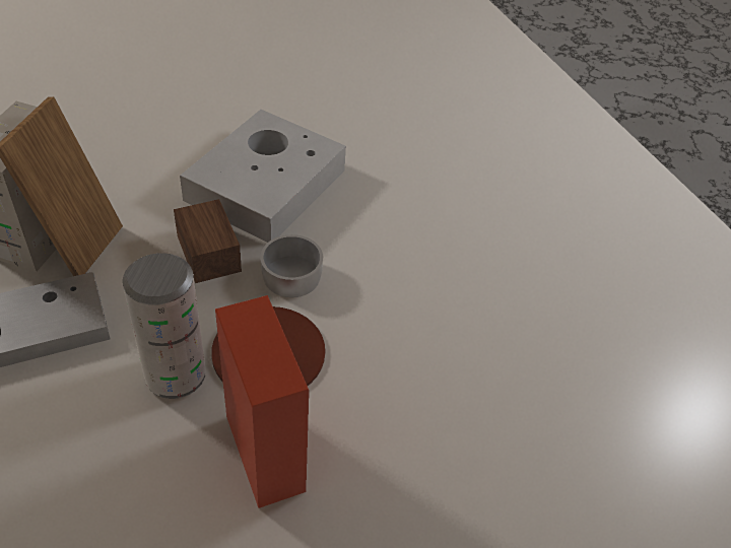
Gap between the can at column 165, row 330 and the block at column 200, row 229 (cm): 8.4
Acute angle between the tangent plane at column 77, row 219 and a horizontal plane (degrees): 73
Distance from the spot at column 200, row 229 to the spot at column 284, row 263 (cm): 9.0
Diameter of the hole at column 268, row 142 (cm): 4.5
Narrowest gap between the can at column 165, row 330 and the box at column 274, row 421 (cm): 3.8
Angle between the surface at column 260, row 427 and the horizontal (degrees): 90
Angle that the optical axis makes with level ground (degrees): 47
